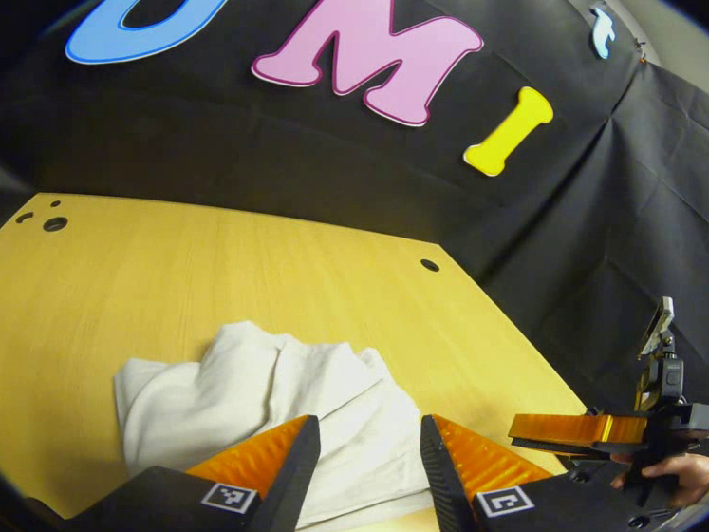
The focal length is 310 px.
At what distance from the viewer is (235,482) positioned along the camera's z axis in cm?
7.2

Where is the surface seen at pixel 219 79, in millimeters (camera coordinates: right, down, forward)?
(-222, -343, 367)

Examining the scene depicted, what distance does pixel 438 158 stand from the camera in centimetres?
64.1

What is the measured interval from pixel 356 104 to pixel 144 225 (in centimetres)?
47.2

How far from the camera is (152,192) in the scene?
0.537 metres

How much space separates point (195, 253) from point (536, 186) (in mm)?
908

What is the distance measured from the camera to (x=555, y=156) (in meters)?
0.668

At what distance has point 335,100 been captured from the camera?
465mm

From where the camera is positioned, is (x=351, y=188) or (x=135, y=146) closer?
(x=135, y=146)

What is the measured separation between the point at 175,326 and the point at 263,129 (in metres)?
0.398

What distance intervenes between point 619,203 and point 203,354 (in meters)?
1.240

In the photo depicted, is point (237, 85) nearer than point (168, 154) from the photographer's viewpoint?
Yes

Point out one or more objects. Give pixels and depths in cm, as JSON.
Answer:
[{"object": "wooden table", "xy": [167, 287], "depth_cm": 38.4}]

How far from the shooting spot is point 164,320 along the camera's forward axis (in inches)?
13.11

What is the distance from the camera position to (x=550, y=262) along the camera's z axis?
93.7cm

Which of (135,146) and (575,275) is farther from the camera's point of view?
(575,275)

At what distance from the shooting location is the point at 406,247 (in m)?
0.916

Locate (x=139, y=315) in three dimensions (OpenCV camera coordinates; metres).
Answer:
(-0.280, 0.067, 0.318)
